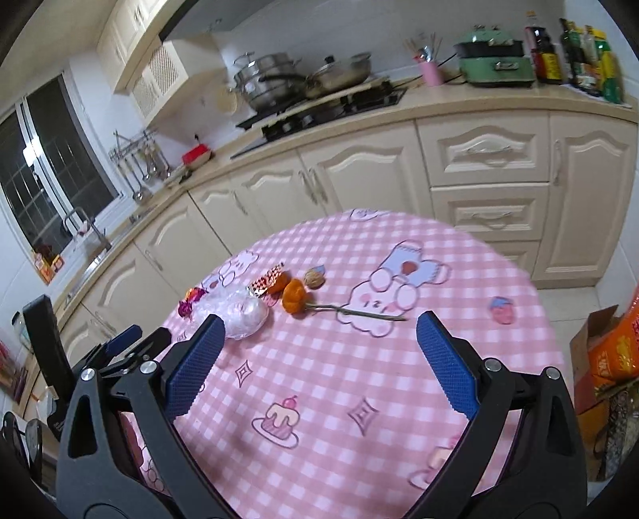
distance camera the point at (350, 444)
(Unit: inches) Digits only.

5.8

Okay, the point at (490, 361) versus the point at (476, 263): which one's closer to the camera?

point at (490, 361)

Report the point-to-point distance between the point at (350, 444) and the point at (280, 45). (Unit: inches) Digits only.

59.1

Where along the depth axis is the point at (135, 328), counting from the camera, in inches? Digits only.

8.8

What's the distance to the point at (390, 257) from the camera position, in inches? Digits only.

11.5

